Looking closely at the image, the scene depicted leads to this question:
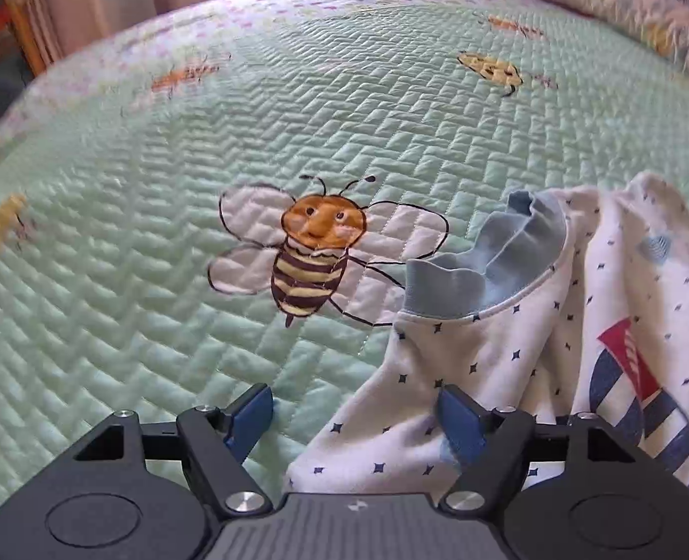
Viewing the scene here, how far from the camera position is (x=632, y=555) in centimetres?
3.3

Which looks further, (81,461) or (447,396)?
(447,396)

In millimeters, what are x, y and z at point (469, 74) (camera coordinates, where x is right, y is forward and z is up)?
(139, 362, 235)

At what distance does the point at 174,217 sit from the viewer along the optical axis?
0.24 meters

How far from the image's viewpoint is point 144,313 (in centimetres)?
19.5

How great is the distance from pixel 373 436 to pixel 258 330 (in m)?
0.08

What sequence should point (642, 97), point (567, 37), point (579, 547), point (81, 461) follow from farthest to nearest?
point (567, 37), point (642, 97), point (81, 461), point (579, 547)

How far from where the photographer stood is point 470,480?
0.211 ft

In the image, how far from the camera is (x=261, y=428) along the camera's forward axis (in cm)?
13.6

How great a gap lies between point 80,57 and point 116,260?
1.16 meters

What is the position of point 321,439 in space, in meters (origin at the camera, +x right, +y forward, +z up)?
(-0.009, 0.137, -0.062)

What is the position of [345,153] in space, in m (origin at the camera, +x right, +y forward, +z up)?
(0.000, 0.269, 0.095)

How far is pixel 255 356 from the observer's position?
0.566 ft

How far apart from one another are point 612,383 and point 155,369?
211 mm

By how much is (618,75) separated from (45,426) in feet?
2.53

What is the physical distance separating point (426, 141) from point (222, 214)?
162mm

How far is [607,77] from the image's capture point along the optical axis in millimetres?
392

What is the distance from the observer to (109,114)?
39.9 cm

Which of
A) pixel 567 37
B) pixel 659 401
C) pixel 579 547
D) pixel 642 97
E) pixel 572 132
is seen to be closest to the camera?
pixel 579 547

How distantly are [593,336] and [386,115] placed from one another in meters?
0.25

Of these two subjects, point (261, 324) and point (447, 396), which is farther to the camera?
point (261, 324)

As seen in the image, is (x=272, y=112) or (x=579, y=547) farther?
(x=272, y=112)

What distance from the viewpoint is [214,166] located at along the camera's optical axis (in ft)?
0.90
